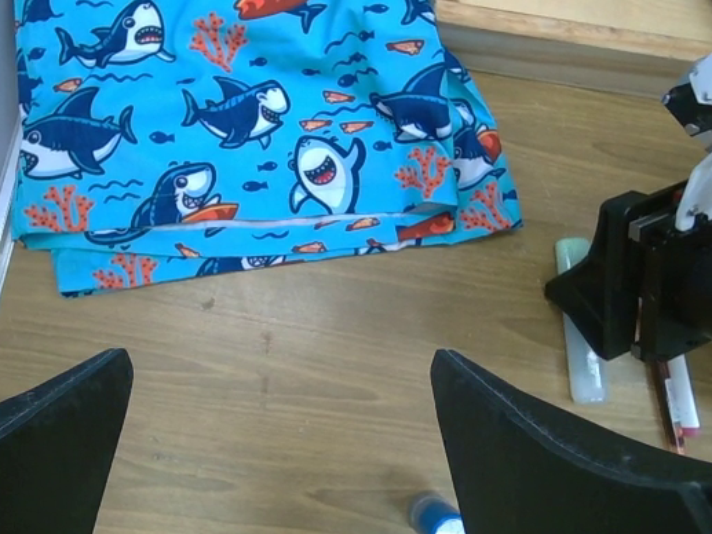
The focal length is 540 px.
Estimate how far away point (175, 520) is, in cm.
36.0
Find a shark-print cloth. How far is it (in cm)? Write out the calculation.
Location: (233, 113)
Edges: (24, 125), (495, 125)
Span in the image = 495 - 24 = 471 px
Real span: about 33.8 cm
Depth = focal length * real span / span in the image = 540 * 33.8 / 471 = 38.8 cm
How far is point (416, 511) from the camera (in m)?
0.351
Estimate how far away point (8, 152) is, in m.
0.404
